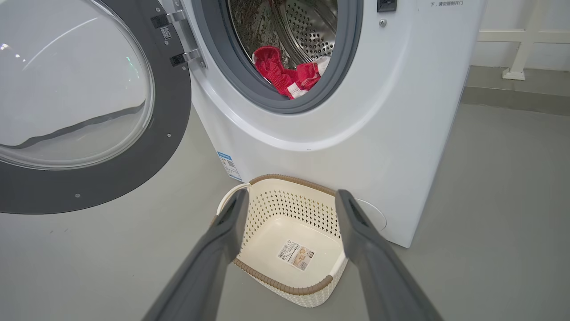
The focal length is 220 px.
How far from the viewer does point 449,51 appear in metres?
0.22

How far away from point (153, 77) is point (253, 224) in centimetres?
39.9

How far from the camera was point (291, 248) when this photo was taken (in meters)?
0.55

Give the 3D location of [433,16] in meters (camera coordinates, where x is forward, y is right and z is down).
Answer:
(0.213, 0.152, -0.166)

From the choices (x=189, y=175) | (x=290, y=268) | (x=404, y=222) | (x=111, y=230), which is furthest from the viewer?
(x=189, y=175)

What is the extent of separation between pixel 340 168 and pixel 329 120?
0.316ft

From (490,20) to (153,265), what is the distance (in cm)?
146.4

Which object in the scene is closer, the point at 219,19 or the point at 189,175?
the point at 219,19

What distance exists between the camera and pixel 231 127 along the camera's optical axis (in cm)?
55.4

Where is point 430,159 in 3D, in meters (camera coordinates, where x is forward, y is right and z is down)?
(0.311, 0.210, -0.029)

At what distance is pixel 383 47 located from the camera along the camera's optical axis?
0.27 metres

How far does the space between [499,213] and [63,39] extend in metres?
0.96

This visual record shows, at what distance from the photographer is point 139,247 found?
641 millimetres

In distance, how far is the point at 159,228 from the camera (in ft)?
2.23

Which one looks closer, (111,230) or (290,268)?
(290,268)

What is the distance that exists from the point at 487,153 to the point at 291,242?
2.167 ft

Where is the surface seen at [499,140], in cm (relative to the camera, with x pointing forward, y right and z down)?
(68.5, 69.8, -12.8)

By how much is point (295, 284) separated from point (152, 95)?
0.50 metres

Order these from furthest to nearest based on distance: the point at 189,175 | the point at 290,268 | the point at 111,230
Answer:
the point at 189,175 > the point at 111,230 > the point at 290,268

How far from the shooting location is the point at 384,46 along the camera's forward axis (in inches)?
10.65

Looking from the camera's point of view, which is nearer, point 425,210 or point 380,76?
point 380,76

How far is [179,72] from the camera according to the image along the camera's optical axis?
463mm

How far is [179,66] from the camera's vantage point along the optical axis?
0.46 meters
